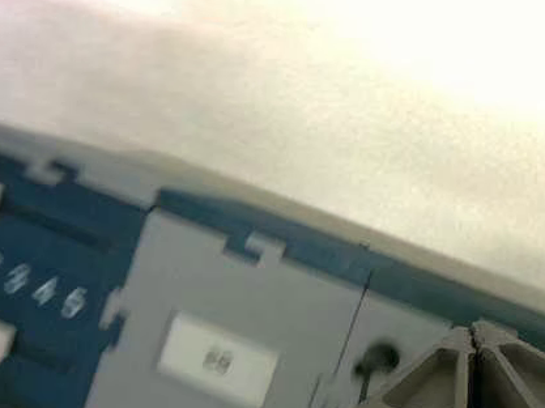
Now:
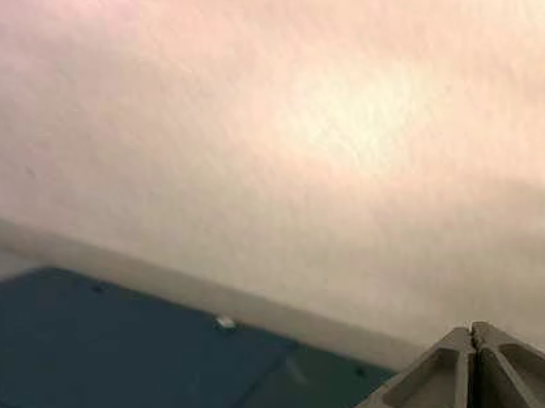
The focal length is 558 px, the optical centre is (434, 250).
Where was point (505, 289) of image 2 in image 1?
hidden
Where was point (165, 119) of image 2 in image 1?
hidden
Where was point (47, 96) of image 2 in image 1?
hidden
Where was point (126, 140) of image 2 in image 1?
hidden
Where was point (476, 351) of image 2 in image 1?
on the gripper
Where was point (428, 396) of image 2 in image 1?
on the gripper
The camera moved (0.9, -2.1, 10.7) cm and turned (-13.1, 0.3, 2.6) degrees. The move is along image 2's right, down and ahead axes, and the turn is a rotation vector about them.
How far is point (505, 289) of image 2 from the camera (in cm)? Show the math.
Match in image 1: hidden, so can't triangulate
Depth ~ 19.6 cm
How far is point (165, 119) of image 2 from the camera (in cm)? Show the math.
Match in image 1: hidden, so can't triangulate
Depth ~ 19.9 cm
